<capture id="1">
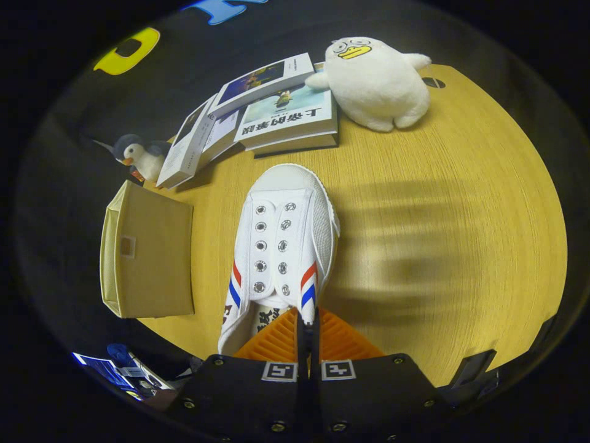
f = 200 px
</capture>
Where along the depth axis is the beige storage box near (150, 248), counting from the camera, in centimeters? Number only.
29.7
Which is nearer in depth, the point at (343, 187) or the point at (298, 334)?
point at (298, 334)
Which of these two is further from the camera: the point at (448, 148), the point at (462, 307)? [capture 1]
point at (448, 148)
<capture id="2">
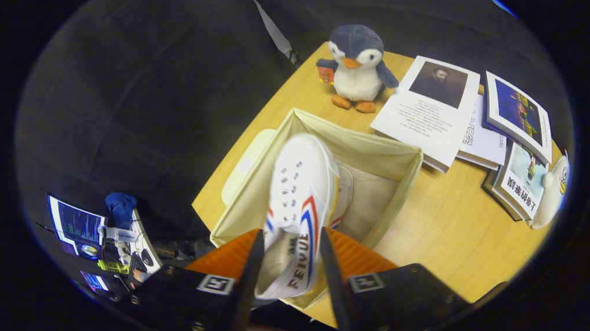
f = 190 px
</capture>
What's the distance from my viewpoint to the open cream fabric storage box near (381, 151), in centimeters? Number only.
23.2
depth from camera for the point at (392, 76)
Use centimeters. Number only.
30.4
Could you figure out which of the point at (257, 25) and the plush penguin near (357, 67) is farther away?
point at (257, 25)
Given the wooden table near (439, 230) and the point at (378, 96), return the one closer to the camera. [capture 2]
wooden table near (439, 230)
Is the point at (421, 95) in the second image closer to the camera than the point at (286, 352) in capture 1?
no
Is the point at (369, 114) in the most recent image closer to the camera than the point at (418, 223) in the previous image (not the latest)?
no
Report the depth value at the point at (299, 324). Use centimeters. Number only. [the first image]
10.8
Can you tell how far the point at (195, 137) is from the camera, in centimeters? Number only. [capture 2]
84.5
